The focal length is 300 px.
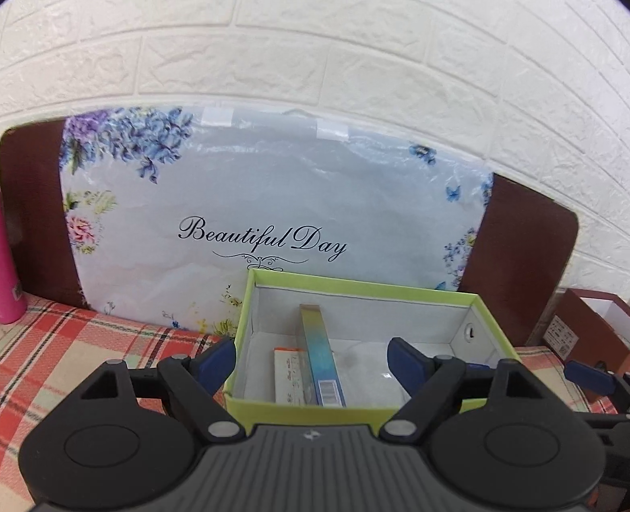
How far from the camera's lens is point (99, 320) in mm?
308

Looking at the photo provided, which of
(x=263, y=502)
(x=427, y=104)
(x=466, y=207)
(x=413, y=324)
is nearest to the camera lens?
(x=263, y=502)

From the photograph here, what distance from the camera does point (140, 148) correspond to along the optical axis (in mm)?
245

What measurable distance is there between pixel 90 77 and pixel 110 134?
0.092m

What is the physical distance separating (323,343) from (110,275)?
26.7cm

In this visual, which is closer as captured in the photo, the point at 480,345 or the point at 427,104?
the point at 427,104

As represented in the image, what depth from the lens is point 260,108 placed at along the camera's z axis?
25.9 cm

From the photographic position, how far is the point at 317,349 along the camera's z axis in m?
0.269

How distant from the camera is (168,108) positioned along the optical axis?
0.787 feet

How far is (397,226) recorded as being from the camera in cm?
30.3

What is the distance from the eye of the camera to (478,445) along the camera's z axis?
0.153 feet

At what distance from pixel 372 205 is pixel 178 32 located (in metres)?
0.274

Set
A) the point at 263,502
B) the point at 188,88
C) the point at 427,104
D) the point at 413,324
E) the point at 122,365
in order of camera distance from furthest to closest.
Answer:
the point at 413,324 > the point at 427,104 > the point at 188,88 > the point at 122,365 > the point at 263,502

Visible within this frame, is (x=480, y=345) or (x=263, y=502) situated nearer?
(x=263, y=502)

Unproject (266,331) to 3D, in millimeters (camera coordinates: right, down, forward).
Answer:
(-58, 89, 347)

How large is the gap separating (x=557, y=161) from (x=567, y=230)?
0.339 feet

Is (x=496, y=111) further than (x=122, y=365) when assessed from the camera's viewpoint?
Yes

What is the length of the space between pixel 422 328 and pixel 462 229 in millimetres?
135

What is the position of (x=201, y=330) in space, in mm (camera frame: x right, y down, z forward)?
(-143, 92, 349)

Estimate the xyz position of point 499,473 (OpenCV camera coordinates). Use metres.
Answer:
(0.036, 0.041, 0.038)

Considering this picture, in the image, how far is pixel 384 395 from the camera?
0.301 m

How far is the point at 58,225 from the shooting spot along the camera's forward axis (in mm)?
267

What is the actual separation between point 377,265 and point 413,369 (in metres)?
0.214
